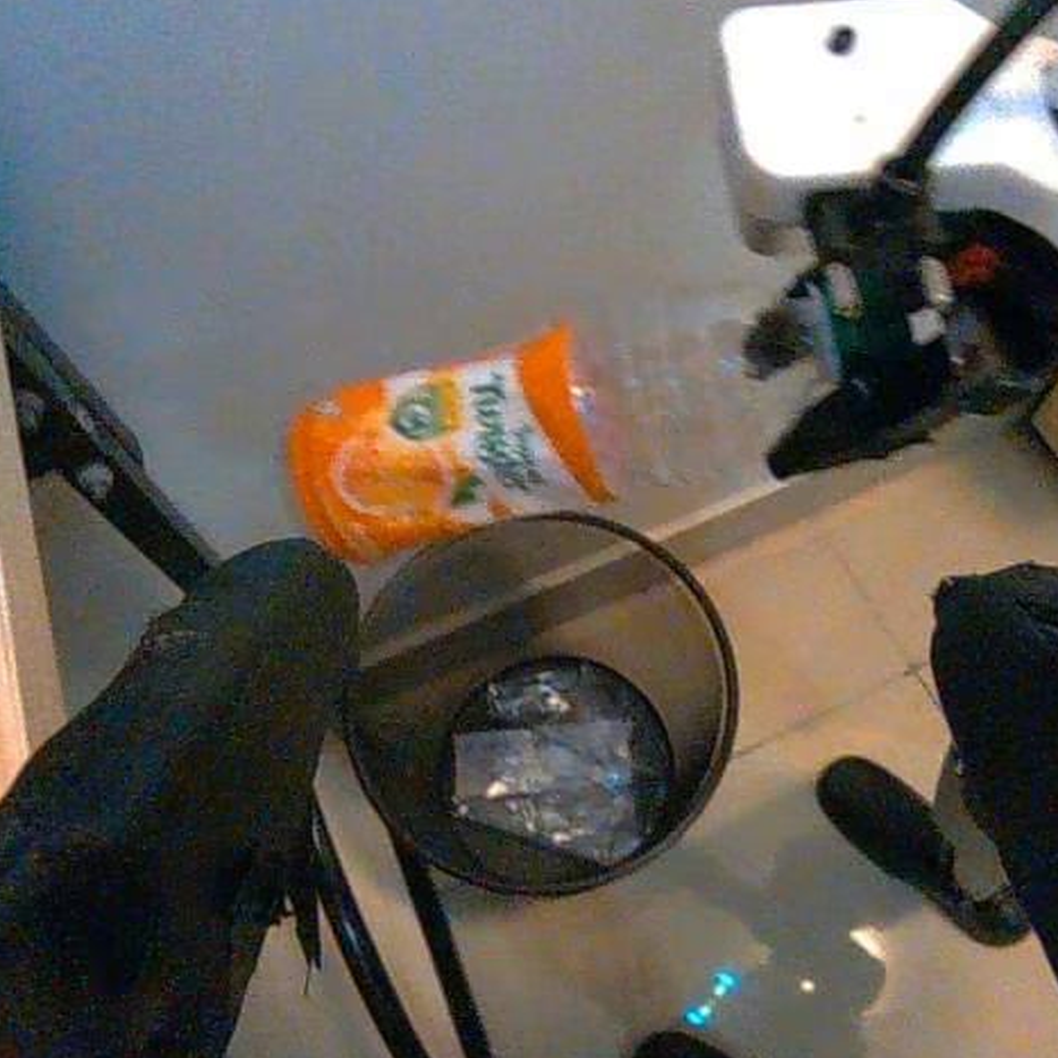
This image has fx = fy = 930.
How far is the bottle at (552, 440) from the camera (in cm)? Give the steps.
Real size: about 5.0 cm
Edges: (532, 339), (566, 505)
Size in the image = sqrt((566 - 532)^2 + (505 - 339)^2) = 169 px
Depth = focal length * real size / size in the image = 930 * 5.0 / 169 = 27.5 cm
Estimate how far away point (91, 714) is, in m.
0.067
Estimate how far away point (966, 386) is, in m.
0.197
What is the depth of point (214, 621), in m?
0.078
